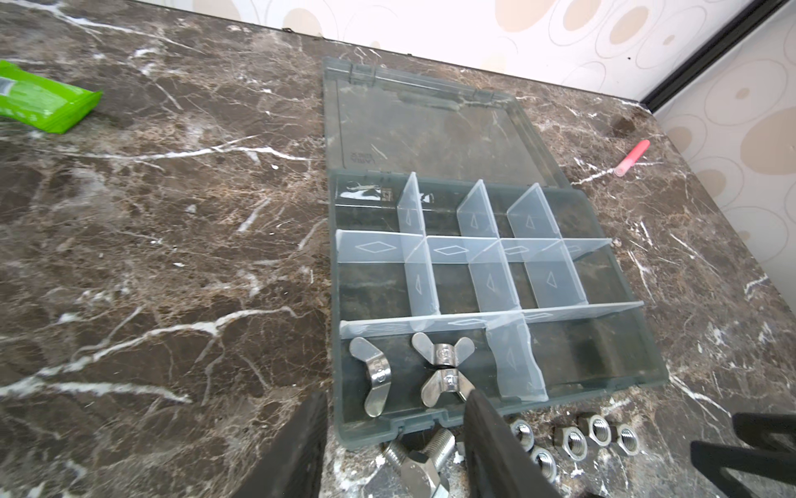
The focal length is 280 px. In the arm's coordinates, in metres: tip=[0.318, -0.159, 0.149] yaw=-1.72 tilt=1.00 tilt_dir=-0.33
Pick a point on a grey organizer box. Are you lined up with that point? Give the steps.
Grey organizer box: at (482, 262)
Spot straight below the gripper: (342, 413)
Gap right in the image ~ 0.122 m
Gap up in the image ~ 0.119 m
Image right, in the arm's axes = (cos(yaw), sin(yaw)) = (cos(-1.72), sin(-1.72)) = (-0.149, -0.989)
Image up, in the arm's axes = (-sin(yaw), cos(yaw)) = (0.989, -0.149)
Move = gap right * image right + gap up * image up = 0.122 * (-0.149, -0.989) + 0.119 * (0.989, -0.149) = (0.100, -0.138) m
Goal = tip + move = (0.318, -0.159) + (0.100, -0.138) = (0.418, -0.297) m
Distance to move = sqrt(0.100**2 + (-0.138)**2) = 0.170 m
Lined up (within 0.02 m)? 0.170 >= 0.02, so no
